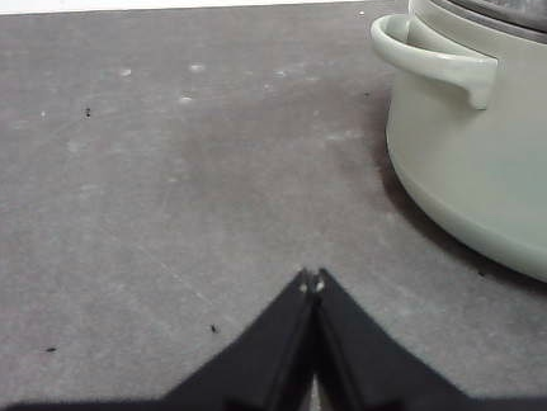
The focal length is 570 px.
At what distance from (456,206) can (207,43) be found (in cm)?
38.8

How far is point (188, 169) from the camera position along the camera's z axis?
15.71 inches

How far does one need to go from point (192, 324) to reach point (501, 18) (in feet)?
0.654

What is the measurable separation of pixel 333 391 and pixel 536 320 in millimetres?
221

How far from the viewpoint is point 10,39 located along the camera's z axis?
603 mm

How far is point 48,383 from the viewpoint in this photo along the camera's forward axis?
0.258 metres

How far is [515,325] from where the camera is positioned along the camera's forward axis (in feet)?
0.921

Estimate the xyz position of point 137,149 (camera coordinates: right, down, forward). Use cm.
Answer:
(-9.7, -4.1, 42.1)

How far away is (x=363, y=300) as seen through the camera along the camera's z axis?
296 mm

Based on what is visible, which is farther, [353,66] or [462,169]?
[353,66]

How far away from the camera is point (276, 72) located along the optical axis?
54.2 centimetres

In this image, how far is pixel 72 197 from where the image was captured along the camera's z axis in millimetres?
371

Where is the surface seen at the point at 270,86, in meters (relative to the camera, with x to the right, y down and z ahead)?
(-0.002, -0.107, 0.514)

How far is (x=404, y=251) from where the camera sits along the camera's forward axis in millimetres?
326

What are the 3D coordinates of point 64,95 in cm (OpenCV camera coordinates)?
(-17.5, -9.3, 49.3)

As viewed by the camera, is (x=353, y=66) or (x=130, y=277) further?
(x=353, y=66)

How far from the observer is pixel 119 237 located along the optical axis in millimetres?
338

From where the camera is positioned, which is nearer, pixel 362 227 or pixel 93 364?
pixel 93 364

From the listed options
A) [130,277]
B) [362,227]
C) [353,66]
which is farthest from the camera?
[353,66]

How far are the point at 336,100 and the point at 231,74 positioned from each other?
110mm

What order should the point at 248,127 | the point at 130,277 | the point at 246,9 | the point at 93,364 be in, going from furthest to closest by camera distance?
the point at 246,9
the point at 248,127
the point at 130,277
the point at 93,364

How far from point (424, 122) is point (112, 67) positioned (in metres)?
0.350

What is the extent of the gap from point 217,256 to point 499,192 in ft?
0.502
